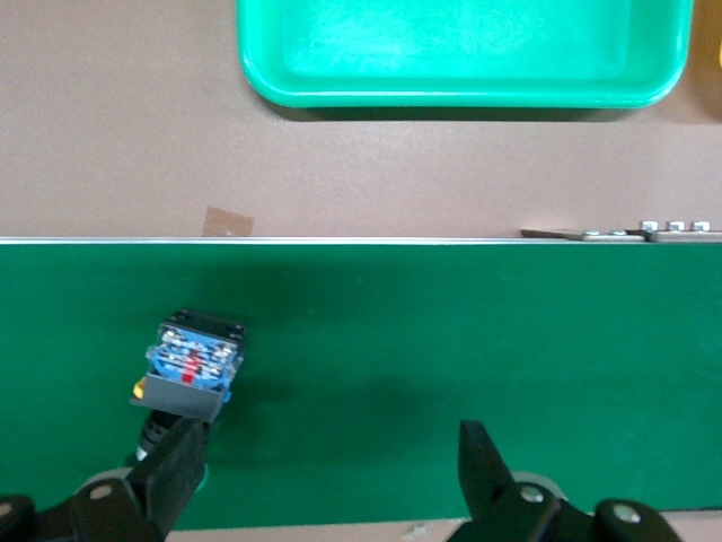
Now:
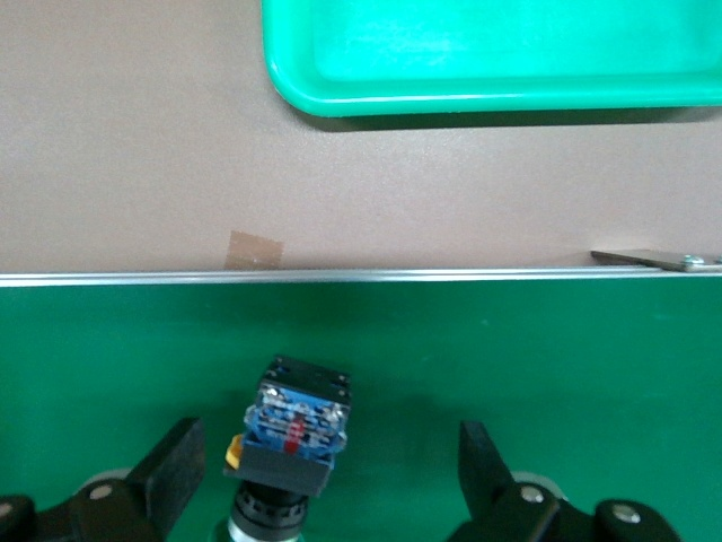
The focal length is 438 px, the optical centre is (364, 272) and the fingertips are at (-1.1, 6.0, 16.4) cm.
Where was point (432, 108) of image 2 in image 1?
[384, 103]
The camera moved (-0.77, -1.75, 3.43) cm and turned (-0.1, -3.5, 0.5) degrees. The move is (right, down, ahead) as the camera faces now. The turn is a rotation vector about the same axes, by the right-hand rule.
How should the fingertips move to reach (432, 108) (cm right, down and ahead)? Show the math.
Same point in image 1: (384, 103)
Lens distortion: small
With the camera's turn undone = (384, 103) rotated by (0.1, 3.5, -0.5) degrees = (409, 101)
Parallax in x = 409 − 432 = -23 px
Pixels from centre = 409 − 364 = 45 px
Depth = (focal length × move right − pixels from centre × move ahead) ÷ parallax = (438 × (-0.77) − 45 × 3.43) ÷ (-23) = (-337.26 − 154.35) ÷ (-23) = -491.61 ÷ (-23) = 21.4 cm
Right of the camera = (x − centre x) × depth ÷ focal length = (432 − 364) × 21.4 ÷ 438 = 3.3 cm
Down from the camera = (y − centre y) × depth ÷ focal length = (108 − 272) × 21.4 ÷ 438 = -8.0 cm
Offset = (right, down, depth) − fingertips = (3.3, -8.0, 21.4) − (-1.1, 6.0, 16.4) = (4.4, -14.0, 5.0) cm
Would closing now pinch that exact spot? no
